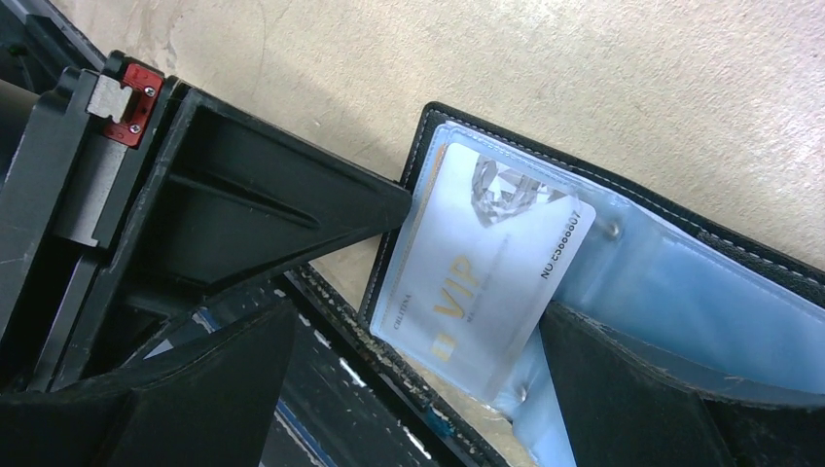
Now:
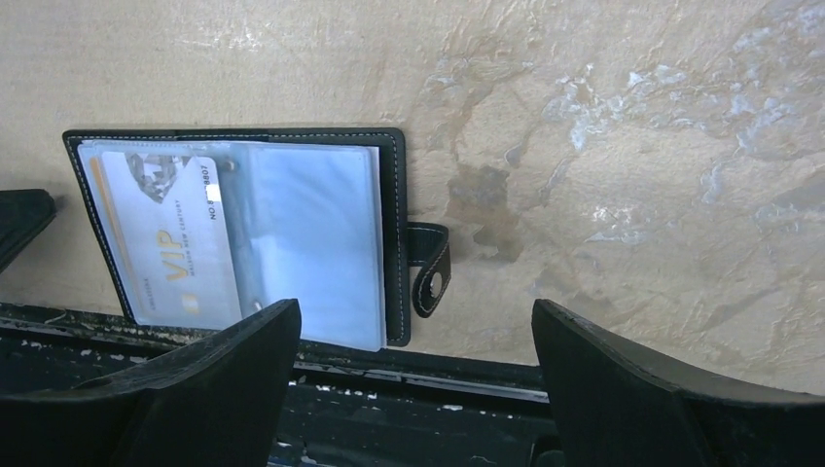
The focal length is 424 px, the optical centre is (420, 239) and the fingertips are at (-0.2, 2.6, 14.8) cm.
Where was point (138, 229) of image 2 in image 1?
[437, 241]
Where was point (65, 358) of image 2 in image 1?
[257, 283]
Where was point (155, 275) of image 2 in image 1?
[421, 298]
